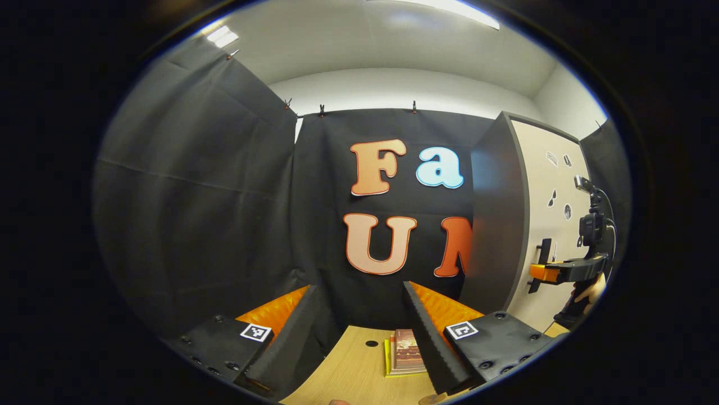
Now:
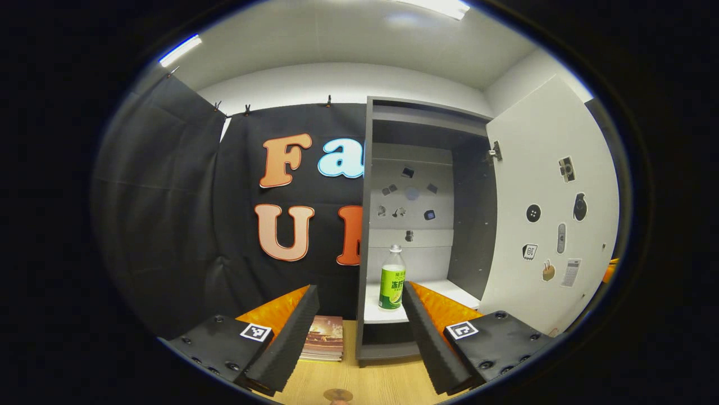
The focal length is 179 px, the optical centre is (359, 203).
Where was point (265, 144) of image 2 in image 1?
[353, 148]
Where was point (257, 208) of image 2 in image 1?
[347, 217]
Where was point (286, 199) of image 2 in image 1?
[381, 208]
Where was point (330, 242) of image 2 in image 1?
[429, 254]
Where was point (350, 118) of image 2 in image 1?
[440, 126]
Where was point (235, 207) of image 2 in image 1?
[315, 215]
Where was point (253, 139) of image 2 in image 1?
[335, 142]
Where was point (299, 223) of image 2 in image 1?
[399, 234]
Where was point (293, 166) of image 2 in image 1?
[389, 174]
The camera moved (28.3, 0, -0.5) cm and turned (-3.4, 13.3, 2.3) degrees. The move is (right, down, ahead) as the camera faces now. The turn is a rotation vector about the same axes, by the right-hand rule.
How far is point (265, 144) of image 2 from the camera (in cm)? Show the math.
Same point in image 1: (353, 148)
Lens distortion: too large to triangulate
Depth by eye ~ 90.1 cm
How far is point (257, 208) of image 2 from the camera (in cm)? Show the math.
Same point in image 1: (347, 217)
Lens distortion: too large to triangulate
Depth by eye ~ 83.2 cm
